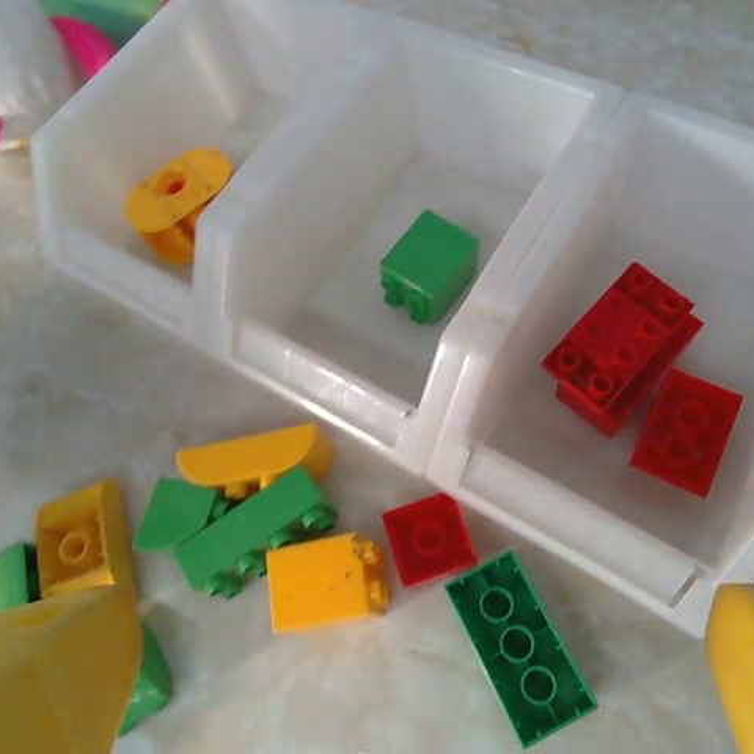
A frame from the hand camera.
Scanning the image like a line of Arabic text, which would you come to first, the red lego @ (691, 420) or the green lego @ (429, 267)?
the red lego
If a robot sorting these two by position mixed up its rule and ordered them left-to-right instead of right-to-left, which comes first, the green brick @ (289, 511) or the red lego @ (691, 420)?
the green brick
From the camera's view, the space between the green lego @ (429, 267) and the green brick @ (289, 511) lies on which side of the green lego @ (429, 267), left or right?
left
